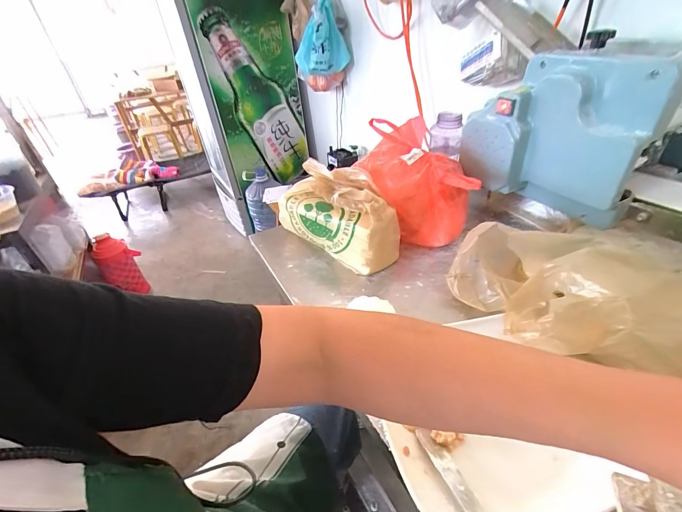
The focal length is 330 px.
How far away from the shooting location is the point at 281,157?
207.8 cm

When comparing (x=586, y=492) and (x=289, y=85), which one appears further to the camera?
(x=289, y=85)

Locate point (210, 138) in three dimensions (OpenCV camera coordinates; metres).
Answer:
(-0.828, -0.749, 2.118)

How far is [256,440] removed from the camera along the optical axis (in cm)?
59.3

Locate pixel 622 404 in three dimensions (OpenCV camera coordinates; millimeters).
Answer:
(137, 72, 162)

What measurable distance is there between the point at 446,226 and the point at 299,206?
0.287 metres

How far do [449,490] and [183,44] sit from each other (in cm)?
197.8

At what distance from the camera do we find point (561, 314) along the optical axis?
1.265 feet

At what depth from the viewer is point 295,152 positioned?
201.4cm

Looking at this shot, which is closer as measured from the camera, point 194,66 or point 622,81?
point 622,81

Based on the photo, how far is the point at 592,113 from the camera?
550 mm

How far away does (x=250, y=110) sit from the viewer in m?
1.664

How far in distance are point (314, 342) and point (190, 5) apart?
1.721 meters

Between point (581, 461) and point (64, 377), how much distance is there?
0.431 metres

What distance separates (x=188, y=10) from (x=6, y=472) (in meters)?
1.791

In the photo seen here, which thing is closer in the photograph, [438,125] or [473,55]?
[438,125]

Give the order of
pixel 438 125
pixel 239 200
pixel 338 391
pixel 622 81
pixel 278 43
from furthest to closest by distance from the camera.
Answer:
pixel 239 200 → pixel 278 43 → pixel 438 125 → pixel 622 81 → pixel 338 391

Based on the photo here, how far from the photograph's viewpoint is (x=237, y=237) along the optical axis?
89.63 inches

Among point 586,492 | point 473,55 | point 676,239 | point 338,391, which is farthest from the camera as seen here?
point 473,55

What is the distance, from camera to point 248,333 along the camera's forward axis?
0.725 feet

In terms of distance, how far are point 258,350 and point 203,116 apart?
2.176 metres

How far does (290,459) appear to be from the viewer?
0.553 metres

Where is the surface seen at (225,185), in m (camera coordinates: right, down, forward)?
(-0.727, -0.446, 2.094)
